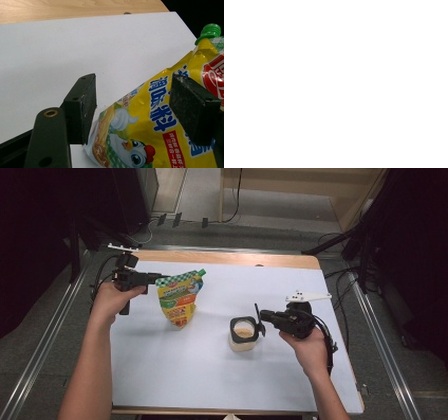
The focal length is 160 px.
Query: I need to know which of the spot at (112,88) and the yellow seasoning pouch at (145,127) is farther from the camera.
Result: The spot at (112,88) lies farther out.
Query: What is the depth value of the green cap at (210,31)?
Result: Its depth is about 13.9 centimeters.
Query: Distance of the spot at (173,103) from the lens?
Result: 9.7 centimeters from the camera.
